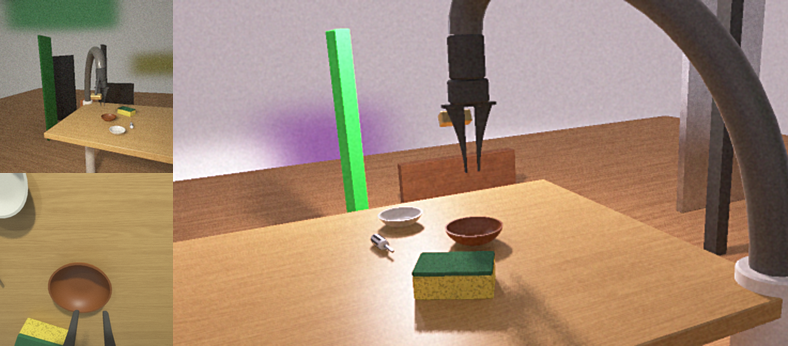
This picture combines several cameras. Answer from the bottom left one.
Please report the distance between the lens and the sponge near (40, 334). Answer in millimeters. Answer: 254 millimeters.
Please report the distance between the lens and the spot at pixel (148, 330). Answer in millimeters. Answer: 269 millimeters.
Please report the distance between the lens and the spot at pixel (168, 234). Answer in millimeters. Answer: 171 millimeters.
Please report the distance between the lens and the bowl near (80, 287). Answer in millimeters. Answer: 222 millimeters.
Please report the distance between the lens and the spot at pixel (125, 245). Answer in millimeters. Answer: 183 millimeters.
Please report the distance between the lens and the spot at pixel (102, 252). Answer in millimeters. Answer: 192 millimeters.
